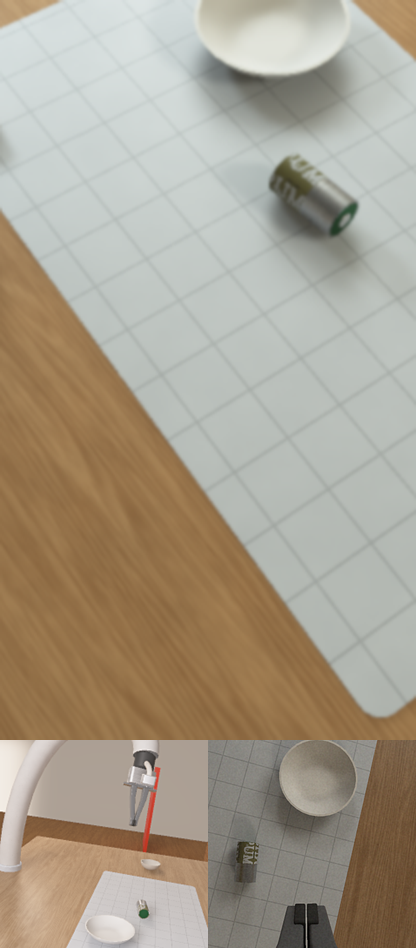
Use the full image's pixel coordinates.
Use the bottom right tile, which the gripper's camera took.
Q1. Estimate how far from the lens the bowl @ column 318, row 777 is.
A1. around 15.3 in

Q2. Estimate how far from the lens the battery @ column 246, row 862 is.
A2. around 13.2 in

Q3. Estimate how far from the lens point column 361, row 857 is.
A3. around 15.6 in

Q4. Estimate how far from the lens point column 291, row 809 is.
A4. around 15.0 in

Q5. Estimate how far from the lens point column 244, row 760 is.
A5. around 14.8 in

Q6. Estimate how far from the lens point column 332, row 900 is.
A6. around 15.1 in

